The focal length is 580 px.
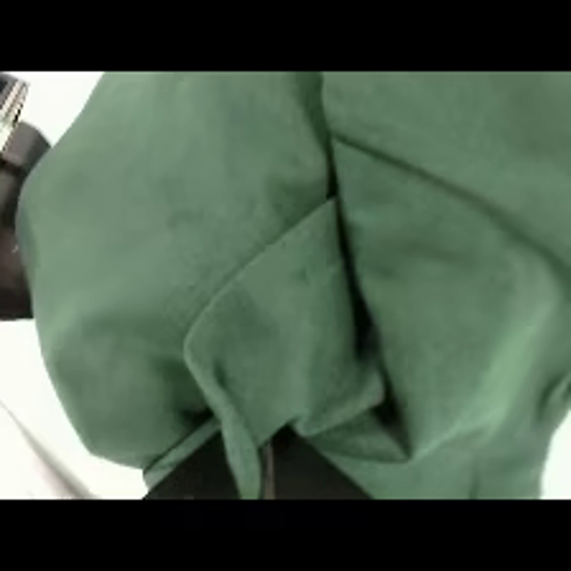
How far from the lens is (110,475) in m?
0.332

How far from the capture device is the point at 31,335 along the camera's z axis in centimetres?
34.8
